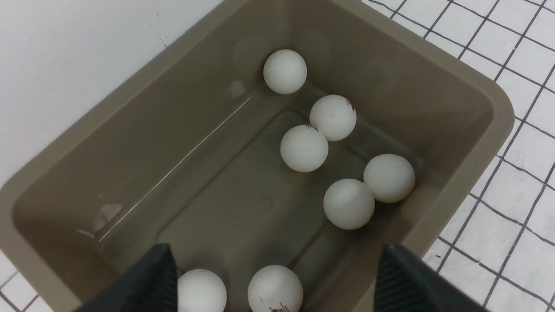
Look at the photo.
### quick check: the surface at 110,106 or the surface at 519,38 closer to cam? Answer in a sentence.
The surface at 110,106 is closest.

### Taking depth into account, what's the distance between the surface at 54,98 and the surface at 169,199? Tell me briefly.
About 13.5 cm.

### Find out if the surface at 54,98 is farther than 50 cm from the camera
No

### Give me the range from the camera to the surface at 241,203. Answer in a sentence.
I'd say 39.1 cm.

### Depth estimate for the surface at 121,250, please. Answer in a sentence.
The depth is 36.9 cm.

